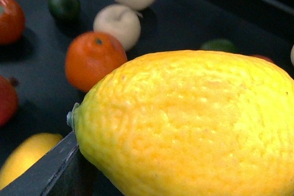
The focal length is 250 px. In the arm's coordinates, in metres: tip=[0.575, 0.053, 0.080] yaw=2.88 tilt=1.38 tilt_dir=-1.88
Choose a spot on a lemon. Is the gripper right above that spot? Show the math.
Lemon: pixel (195, 131)
Going straight down, the gripper lands at: (195, 121)
Gap right in the picture ≈ -0.009 m
Gap up in the picture ≈ -0.023 m
Picture right, in the arm's axes = (cos(yaw), sin(yaw)) = (cos(2.88), sin(2.88)) = (-0.966, 0.259)
Picture up, in the arm's axes = (-sin(yaw), cos(yaw)) = (-0.259, -0.966)
Move = gap right × picture right + gap up × picture up = -0.009 × (-0.966, 0.259) + (-0.023) × (-0.259, -0.966) = (0.015, 0.020) m
Goal = tip + move = (0.575, 0.053) + (0.015, 0.020) = (0.590, 0.073) m
Distance to move = √(0.015² + 0.020²) = 0.025 m
Lined up (within 0.02 m)? 0.025 ≥ 0.02, so no
